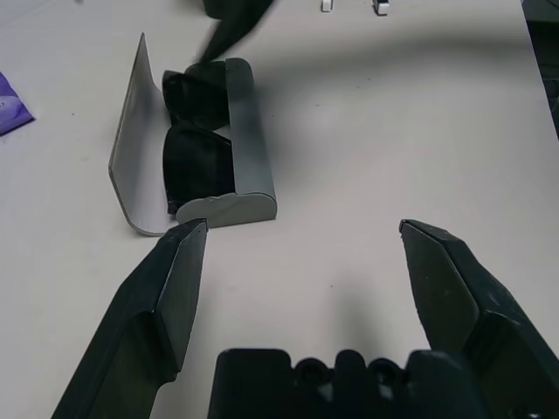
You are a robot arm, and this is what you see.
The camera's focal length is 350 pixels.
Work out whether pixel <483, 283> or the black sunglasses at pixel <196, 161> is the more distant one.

the black sunglasses at pixel <196, 161>

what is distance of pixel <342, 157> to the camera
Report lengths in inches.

approx. 9.2in

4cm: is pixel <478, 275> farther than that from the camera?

yes

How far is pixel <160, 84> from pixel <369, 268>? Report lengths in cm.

approx. 24.6cm

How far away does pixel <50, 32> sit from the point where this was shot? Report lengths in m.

approx. 0.385m

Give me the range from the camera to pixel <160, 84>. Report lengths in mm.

approx. 305mm

